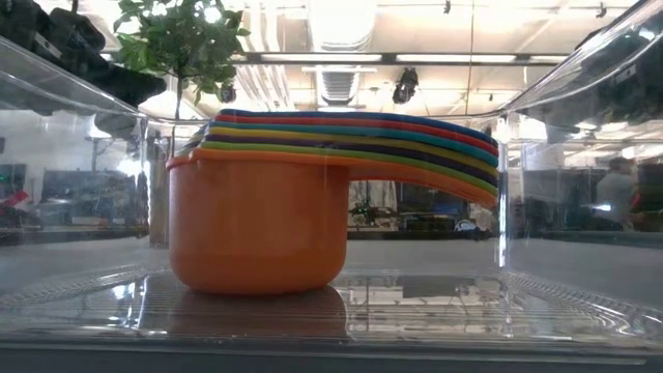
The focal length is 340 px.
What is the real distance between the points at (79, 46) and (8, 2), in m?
0.08
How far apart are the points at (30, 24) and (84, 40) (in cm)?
10.7
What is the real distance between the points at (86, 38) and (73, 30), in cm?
2.2
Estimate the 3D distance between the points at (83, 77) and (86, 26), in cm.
8.9
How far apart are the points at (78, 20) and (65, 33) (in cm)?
2.1
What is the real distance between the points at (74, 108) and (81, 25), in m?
0.10
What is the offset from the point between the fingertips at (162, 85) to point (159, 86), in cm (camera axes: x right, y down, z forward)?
-0.1, 0.3, -0.6
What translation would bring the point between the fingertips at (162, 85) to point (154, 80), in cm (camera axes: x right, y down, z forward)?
-0.5, -0.4, -0.6
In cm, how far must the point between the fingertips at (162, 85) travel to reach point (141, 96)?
2.6
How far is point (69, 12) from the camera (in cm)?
37.8
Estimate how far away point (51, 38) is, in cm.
36.3
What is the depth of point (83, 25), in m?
0.39
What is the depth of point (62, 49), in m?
0.36
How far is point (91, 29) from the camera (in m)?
0.40
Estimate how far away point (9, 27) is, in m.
0.29
